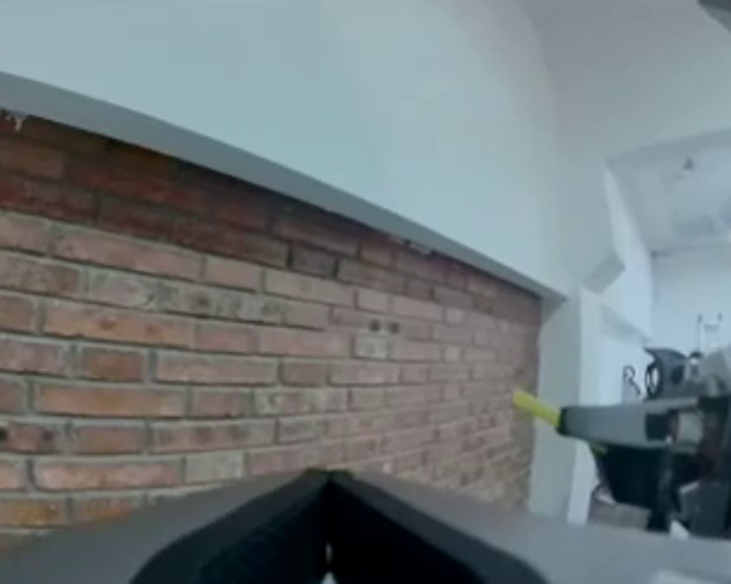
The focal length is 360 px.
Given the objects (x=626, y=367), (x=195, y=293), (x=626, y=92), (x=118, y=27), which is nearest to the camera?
(x=118, y=27)

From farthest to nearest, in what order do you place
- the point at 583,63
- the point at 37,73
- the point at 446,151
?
1. the point at 583,63
2. the point at 446,151
3. the point at 37,73

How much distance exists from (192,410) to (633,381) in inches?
171.03

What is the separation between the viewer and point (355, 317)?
31.87 inches

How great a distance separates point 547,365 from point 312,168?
4.847ft

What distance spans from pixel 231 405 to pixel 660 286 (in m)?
5.79

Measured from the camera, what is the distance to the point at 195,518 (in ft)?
0.20

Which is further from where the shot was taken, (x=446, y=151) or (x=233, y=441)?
(x=446, y=151)

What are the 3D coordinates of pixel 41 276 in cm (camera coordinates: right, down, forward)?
(-44.7, -2.4, 39.3)

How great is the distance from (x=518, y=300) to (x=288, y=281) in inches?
43.89

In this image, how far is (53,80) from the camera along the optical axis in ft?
1.01

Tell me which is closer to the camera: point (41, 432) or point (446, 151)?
point (41, 432)

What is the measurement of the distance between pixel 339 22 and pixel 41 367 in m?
0.82

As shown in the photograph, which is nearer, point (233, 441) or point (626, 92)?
point (233, 441)

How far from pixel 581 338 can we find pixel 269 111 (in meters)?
1.56

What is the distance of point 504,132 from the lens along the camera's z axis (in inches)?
46.63

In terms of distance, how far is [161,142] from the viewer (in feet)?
1.51

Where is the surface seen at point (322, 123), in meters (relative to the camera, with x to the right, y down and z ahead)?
(-0.071, -0.298, 0.604)

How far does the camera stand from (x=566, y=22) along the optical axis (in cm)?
175.9

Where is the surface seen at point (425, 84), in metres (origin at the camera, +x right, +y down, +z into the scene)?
(0.159, -0.524, 0.855)

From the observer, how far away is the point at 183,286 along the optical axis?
54.3 cm

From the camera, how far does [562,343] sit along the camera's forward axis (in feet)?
5.14

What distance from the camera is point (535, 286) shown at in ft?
4.48
